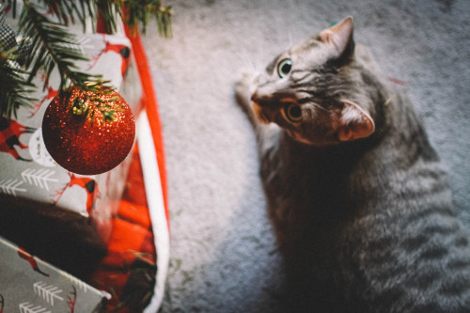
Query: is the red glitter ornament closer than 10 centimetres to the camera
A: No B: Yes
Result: A
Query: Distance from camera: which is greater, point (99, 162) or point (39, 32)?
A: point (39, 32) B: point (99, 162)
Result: B
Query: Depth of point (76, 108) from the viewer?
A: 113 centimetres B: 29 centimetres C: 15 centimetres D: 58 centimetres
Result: B
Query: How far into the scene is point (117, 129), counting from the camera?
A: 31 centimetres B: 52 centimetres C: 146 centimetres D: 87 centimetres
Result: A
